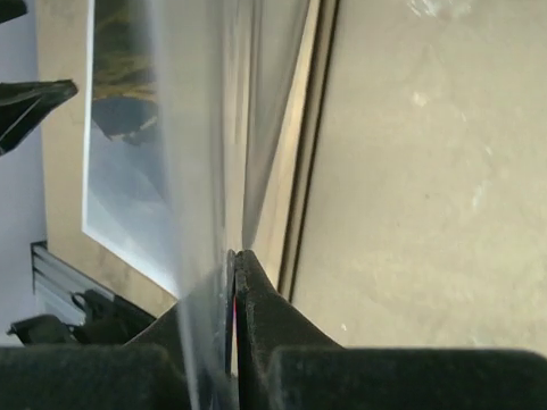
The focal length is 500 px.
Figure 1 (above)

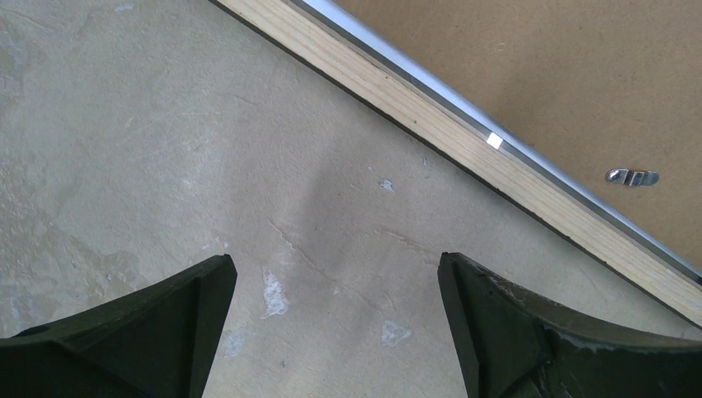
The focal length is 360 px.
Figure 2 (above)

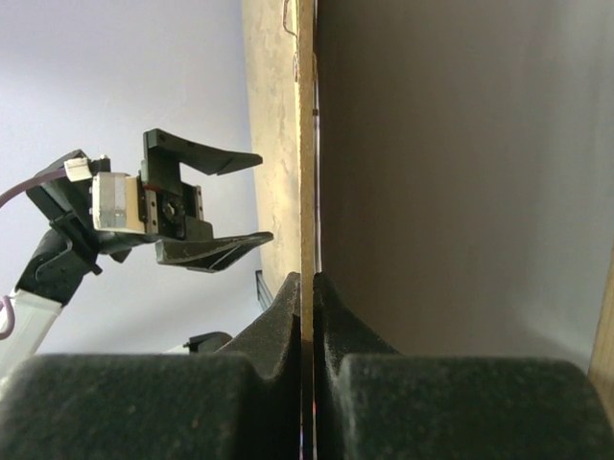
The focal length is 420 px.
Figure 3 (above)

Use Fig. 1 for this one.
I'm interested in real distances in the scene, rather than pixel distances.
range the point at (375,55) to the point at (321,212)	135 mm
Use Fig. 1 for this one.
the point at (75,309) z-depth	753 mm
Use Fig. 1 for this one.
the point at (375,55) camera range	374 mm
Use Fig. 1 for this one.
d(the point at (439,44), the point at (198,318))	310 mm
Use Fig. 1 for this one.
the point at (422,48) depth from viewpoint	350 mm
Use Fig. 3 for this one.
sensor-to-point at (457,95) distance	189 mm
